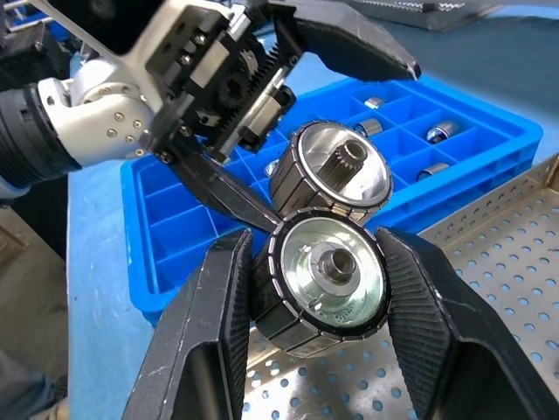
### Camera distance of point column 240, row 115? No need to be exact.
approximately 6 inches

### What's the spatial distance between the blue tray at column 175, row 219 and point column 104, row 190? No need to be exact.
approximately 7 inches

### Is the blue tray at column 175, row 219 more distant from the camera than 5 inches? Reply YES or NO.
YES

